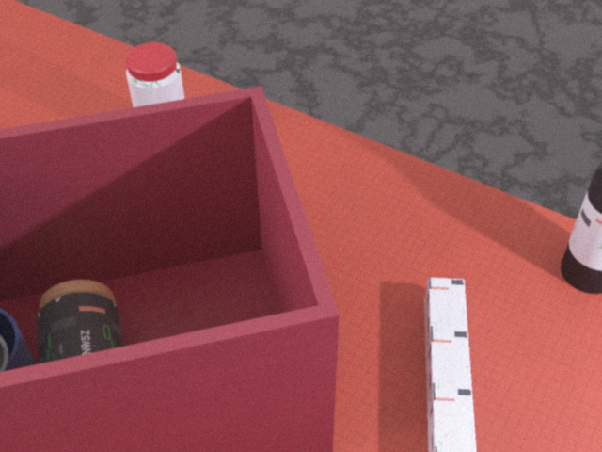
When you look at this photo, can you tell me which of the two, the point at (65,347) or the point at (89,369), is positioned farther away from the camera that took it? point at (65,347)
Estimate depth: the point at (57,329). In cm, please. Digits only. 75.0
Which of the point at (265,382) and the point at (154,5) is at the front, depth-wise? point at (265,382)
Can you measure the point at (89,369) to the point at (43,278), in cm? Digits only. 32.1
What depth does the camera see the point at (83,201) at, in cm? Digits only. 78.7
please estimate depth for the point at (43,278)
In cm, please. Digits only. 85.3
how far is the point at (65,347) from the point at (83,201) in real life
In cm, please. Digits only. 14.0
